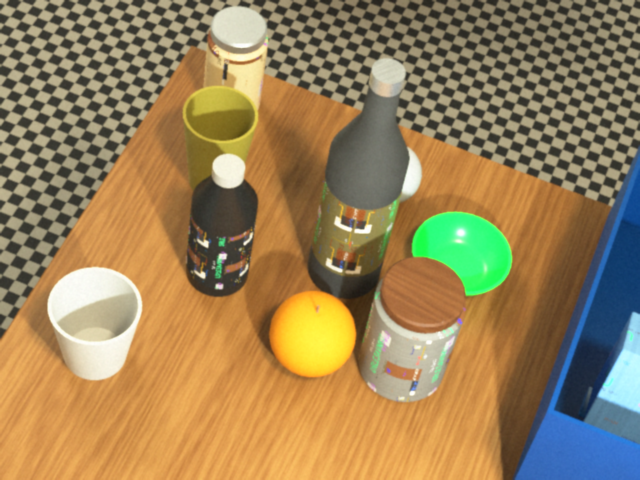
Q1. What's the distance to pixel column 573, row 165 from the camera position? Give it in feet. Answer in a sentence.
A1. The estimated depth of pixel column 573, row 165 from the camera is 9.4 ft.

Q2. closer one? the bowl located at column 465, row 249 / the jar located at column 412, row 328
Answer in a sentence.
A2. Weighing the bowl located at column 465, row 249 against the jar located at column 412, row 328 for camera distance, the nearer is the jar.

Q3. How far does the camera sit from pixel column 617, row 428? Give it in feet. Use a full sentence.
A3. The camera's distance to pixel column 617, row 428 comes out to 4.6 ft.

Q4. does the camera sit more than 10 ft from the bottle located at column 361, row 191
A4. No.

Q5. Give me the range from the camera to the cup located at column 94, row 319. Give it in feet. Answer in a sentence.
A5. The cup located at column 94, row 319 has a depth from the camera of 4.9 ft.

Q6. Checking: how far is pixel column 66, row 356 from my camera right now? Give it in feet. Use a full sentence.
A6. The camera's distance to pixel column 66, row 356 comes out to 4.7 ft.

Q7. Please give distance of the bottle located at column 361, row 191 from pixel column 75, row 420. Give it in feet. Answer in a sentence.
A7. A straight line from the bottle located at column 361, row 191 to pixel column 75, row 420 would be 1.1 ft long.

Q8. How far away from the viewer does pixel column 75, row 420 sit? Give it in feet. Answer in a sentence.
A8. Looking through the camera, pixel column 75, row 420 is about 4.7 ft away.

